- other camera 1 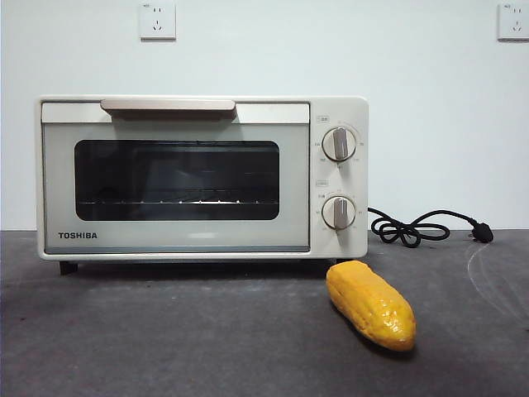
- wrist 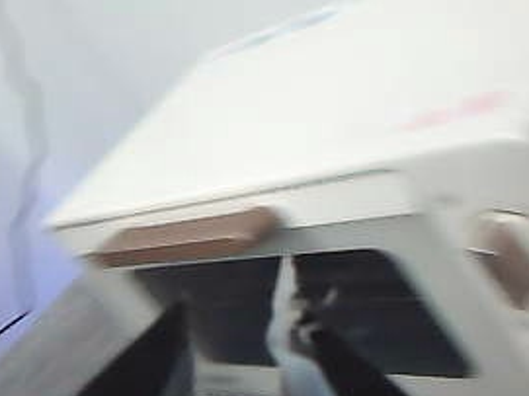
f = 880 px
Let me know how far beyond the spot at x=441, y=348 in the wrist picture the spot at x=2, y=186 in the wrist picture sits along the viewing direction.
roughly 83.6 centimetres
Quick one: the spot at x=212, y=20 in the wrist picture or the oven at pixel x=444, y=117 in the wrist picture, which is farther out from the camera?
the spot at x=212, y=20 in the wrist picture
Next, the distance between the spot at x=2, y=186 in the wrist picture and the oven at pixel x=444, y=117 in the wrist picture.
roughly 101.3 centimetres
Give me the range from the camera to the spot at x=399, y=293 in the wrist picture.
roughly 40.5 centimetres
